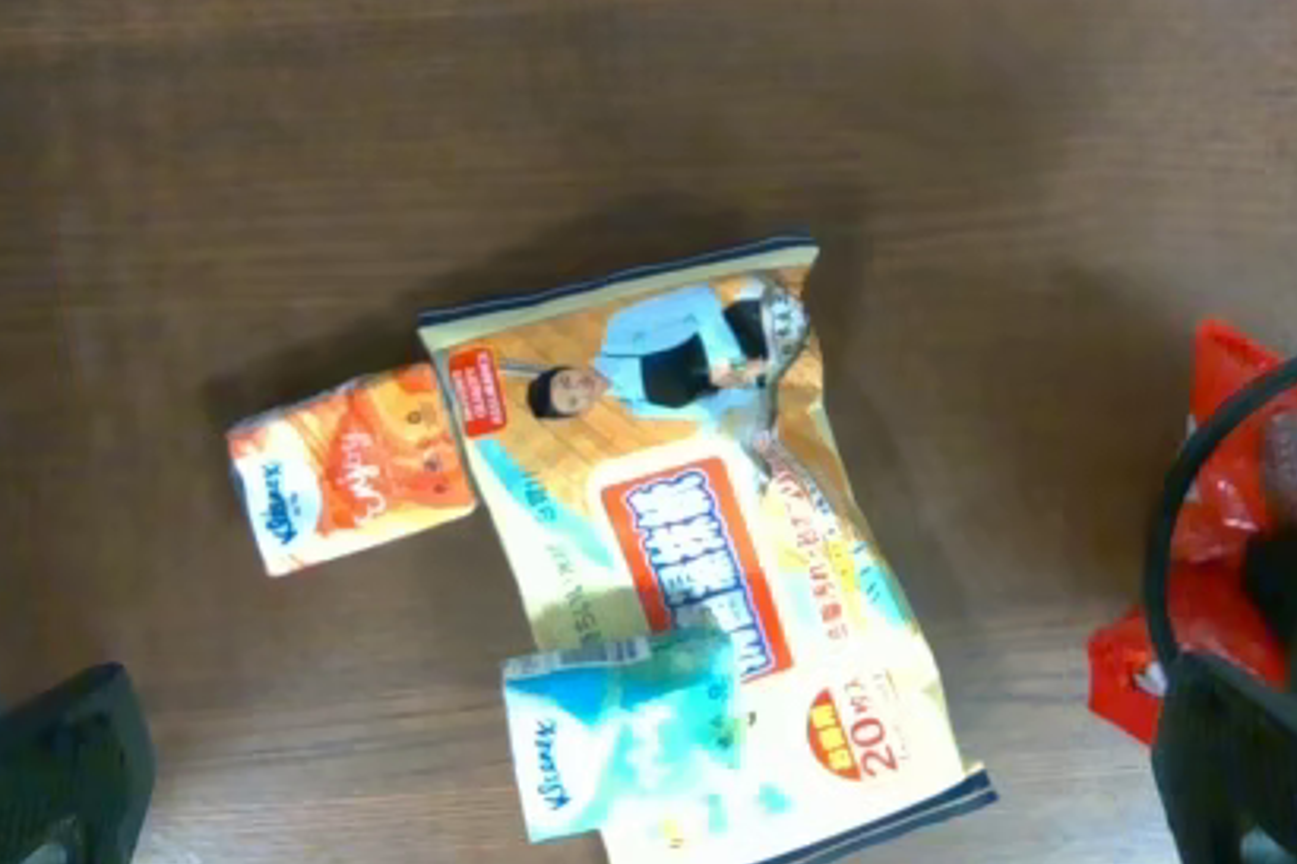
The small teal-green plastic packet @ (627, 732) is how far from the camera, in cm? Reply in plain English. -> 31.6 cm, roughly.
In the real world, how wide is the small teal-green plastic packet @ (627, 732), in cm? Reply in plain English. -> 7.0 cm, roughly.
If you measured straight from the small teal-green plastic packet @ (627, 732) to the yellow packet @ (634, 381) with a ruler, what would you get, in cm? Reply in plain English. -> I'd say 10.9 cm.
